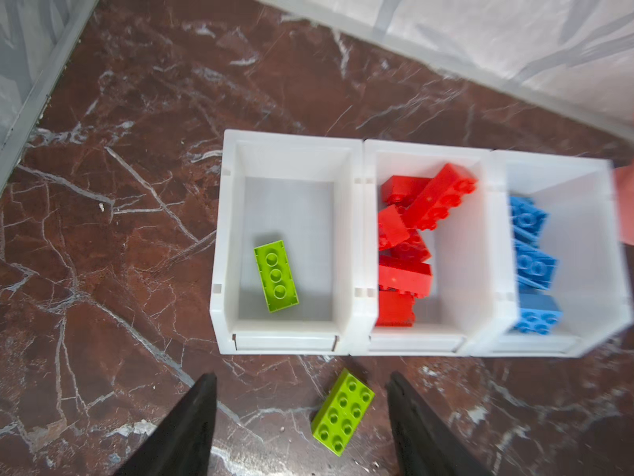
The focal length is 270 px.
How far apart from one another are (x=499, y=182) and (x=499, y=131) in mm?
149

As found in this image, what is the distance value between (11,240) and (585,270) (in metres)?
0.58

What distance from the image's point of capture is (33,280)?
250mm

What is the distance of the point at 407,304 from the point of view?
0.27 meters

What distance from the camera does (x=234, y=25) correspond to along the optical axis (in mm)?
322

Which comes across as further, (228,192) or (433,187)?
(433,187)

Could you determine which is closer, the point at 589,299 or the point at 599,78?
the point at 589,299

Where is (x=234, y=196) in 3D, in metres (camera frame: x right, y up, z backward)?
(-0.072, 0.033, -0.225)

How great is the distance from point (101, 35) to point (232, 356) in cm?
37.3

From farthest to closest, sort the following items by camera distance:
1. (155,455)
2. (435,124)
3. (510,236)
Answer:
(435,124), (510,236), (155,455)

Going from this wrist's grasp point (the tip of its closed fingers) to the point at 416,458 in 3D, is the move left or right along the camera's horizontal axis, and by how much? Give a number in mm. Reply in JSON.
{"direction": "right", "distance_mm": 34}

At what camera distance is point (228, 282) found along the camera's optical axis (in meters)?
0.21

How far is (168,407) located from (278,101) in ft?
1.08

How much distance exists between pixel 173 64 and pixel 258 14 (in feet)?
0.40

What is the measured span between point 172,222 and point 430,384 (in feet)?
1.06

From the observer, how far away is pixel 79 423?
9.44 inches

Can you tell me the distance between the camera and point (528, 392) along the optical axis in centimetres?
31.1

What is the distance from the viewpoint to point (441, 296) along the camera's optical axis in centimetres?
30.5

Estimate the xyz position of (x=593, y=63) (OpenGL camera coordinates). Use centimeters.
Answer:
(34.1, 20.2, -35.1)

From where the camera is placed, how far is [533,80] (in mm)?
386

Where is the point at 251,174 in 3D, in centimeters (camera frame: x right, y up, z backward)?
(-7.2, 6.5, -28.6)

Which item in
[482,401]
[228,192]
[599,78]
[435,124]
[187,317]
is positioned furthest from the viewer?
[599,78]

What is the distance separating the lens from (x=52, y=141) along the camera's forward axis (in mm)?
271

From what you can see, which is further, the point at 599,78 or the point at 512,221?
the point at 599,78

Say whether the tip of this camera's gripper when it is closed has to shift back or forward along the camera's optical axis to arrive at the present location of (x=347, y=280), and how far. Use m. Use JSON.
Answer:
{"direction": "forward", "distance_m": 0.141}

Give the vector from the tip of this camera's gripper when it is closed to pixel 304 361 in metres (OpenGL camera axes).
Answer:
(-0.008, -0.070, -0.185)

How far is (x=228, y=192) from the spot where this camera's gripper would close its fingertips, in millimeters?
160
